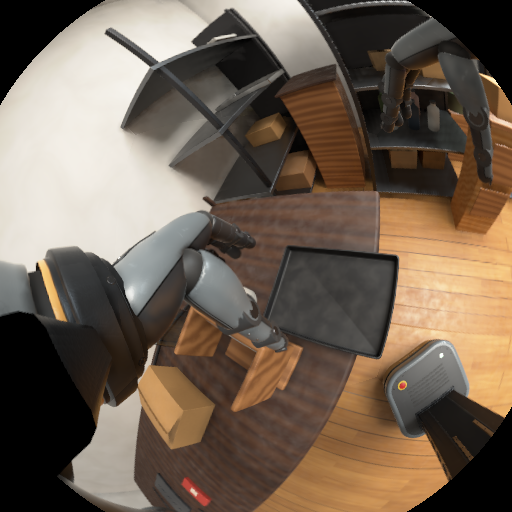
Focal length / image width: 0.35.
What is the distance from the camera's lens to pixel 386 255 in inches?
13.60

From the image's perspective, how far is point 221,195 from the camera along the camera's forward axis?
48.19 inches

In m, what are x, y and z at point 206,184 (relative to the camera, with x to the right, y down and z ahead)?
(-0.359, -0.519, 1.196)

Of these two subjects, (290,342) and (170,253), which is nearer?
(170,253)

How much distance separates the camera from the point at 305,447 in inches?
9.88

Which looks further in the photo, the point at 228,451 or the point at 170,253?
the point at 228,451

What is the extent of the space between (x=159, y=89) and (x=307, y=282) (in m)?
1.23

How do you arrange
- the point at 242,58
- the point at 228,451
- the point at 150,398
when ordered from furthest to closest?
the point at 242,58 > the point at 150,398 > the point at 228,451

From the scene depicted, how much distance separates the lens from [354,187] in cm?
133.7

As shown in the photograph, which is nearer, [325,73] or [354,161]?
[325,73]

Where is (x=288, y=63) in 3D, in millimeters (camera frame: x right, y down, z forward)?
(358, -2121, 1122)

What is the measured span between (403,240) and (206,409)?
143.3cm

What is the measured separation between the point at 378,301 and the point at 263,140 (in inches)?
53.33

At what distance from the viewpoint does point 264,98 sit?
1.28m

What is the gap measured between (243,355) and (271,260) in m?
0.31

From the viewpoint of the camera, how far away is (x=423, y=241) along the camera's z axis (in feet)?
2.78

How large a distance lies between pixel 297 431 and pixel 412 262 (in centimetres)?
115.9

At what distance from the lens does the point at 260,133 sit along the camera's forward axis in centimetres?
114.7

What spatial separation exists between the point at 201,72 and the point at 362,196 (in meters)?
1.66

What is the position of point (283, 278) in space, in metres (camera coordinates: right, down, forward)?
(0.080, 0.065, 0.512)

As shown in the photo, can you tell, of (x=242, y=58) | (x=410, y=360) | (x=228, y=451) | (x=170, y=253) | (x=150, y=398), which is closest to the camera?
(x=170, y=253)

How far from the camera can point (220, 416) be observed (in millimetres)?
409

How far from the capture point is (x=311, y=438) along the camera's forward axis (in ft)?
0.85
